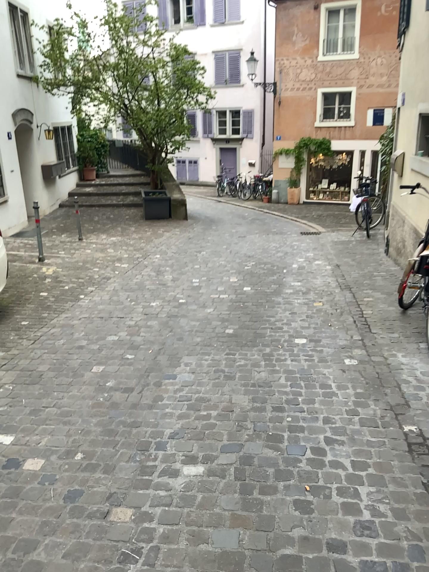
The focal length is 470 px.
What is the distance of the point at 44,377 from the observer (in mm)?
3344

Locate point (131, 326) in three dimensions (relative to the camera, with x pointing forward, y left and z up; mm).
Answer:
(4297, 740, -421)

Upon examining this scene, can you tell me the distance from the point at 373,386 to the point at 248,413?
33.9 inches

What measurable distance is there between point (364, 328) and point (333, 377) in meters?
1.03

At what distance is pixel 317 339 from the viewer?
3846 mm

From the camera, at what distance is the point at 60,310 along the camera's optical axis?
4.76 metres

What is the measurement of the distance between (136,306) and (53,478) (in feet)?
8.88

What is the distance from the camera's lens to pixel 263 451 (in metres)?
2.42

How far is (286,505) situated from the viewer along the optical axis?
2.04 metres

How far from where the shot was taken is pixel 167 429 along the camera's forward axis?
8.72 ft

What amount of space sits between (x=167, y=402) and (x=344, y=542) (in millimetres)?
1386

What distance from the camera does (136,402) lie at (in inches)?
116

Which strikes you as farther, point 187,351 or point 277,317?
point 277,317

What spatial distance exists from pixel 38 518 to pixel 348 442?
4.99 feet

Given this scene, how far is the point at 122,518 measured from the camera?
2.00 meters

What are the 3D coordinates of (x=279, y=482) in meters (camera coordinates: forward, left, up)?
(2.18, -0.30, -0.93)

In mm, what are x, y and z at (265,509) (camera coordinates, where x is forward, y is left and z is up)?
(2018, -223, -977)

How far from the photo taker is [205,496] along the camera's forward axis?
83.3 inches

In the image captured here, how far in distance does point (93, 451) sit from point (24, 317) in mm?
2465
